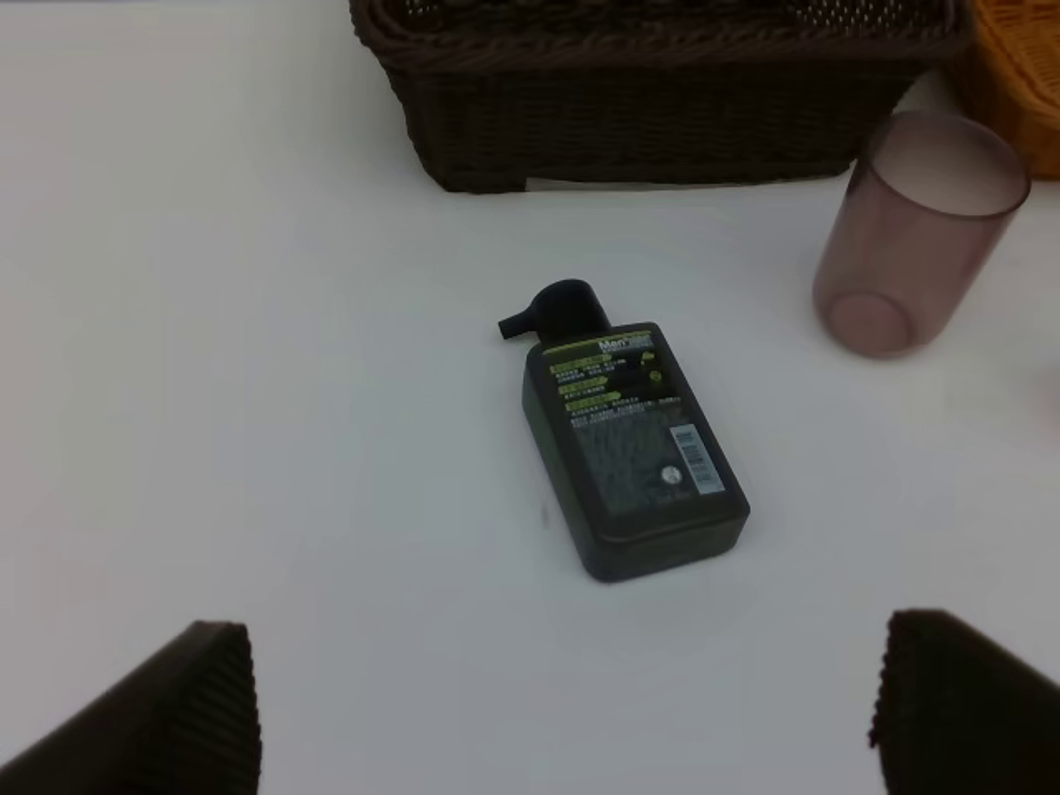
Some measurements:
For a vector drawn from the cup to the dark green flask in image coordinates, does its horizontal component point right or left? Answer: Left
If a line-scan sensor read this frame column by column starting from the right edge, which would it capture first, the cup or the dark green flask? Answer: The cup
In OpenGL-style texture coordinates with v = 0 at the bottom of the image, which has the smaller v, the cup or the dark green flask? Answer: The dark green flask
